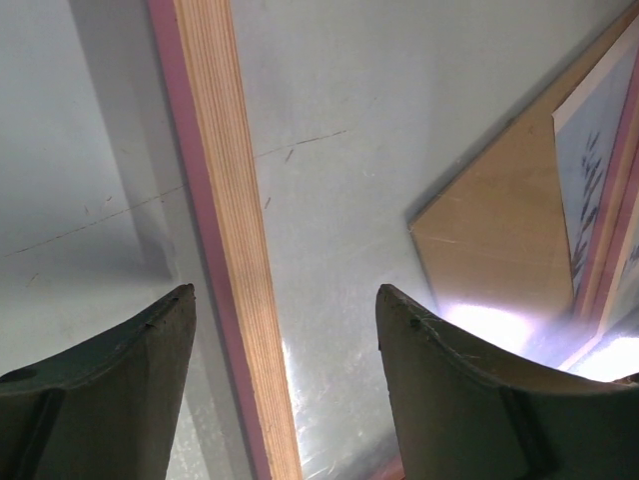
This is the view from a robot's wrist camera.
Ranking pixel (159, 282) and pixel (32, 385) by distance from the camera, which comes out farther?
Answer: Pixel (159, 282).
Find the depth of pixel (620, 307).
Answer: About 19.5 in.
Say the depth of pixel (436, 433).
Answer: About 3.6 in.
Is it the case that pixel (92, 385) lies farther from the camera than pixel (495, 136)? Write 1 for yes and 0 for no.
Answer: 0
